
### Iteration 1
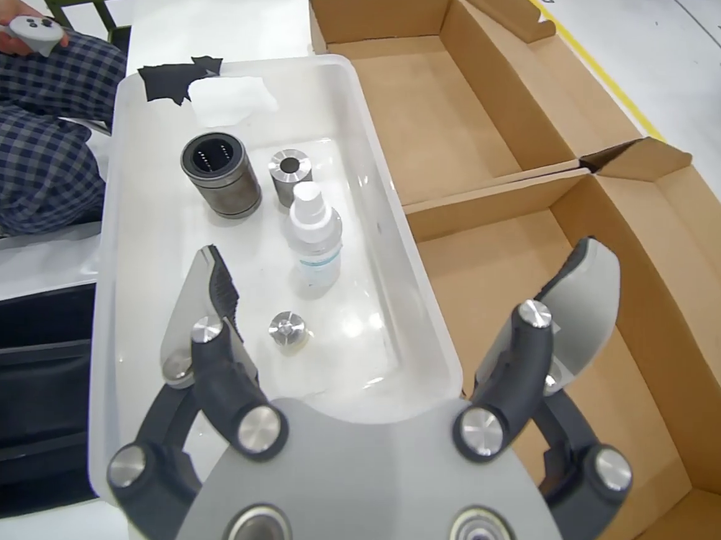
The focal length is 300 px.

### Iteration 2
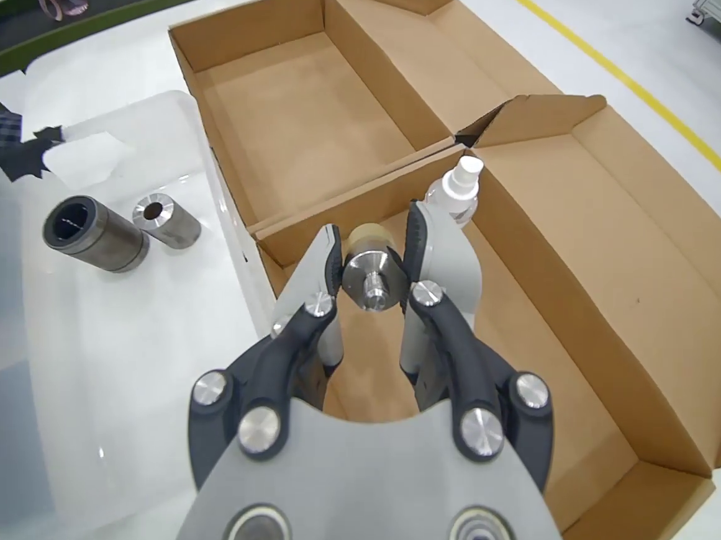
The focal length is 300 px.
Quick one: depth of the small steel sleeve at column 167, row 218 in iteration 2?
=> 0.266 m, roughly.
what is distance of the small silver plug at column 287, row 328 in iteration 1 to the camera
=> Roughly 0.217 m from the viewpoint.
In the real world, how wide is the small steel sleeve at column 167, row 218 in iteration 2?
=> I'd put it at 0.038 m.
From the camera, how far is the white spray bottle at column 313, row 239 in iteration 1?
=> Looks like 0.192 m.
